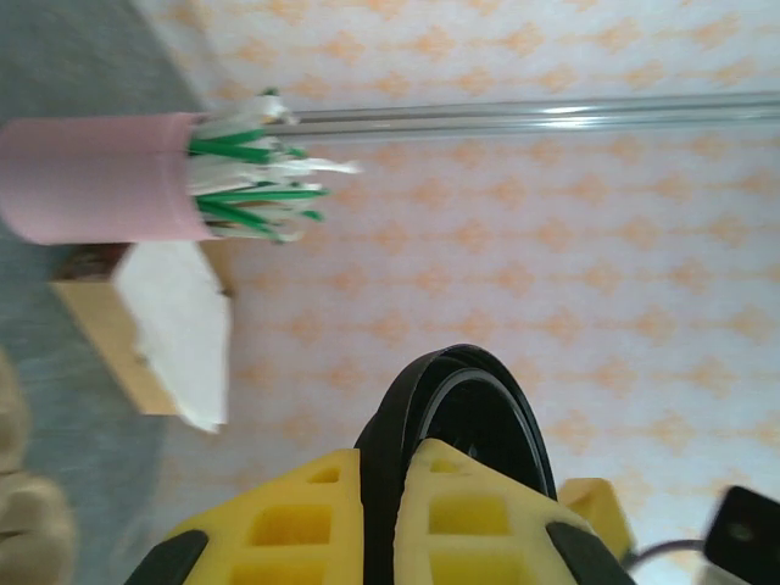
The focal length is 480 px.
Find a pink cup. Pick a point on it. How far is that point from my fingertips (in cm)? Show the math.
Where the fingertips would meet: pixel (390, 471), depth ≈ 9.4 cm
Pink cup: pixel (82, 179), depth ≈ 35.4 cm
Forward = object depth - fingertip depth = 35.4 - 9.4 = 26.0 cm
Right of the fingertips ≈ -22.6 cm
Down from the fingertips ≈ -12.0 cm
Distance = √(forward² + right² + down²) = √(26.0² + (-22.6)² + (-12.0)²) = 36.5 cm
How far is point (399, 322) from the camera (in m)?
0.69
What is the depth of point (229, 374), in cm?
69.5
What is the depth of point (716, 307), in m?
0.66
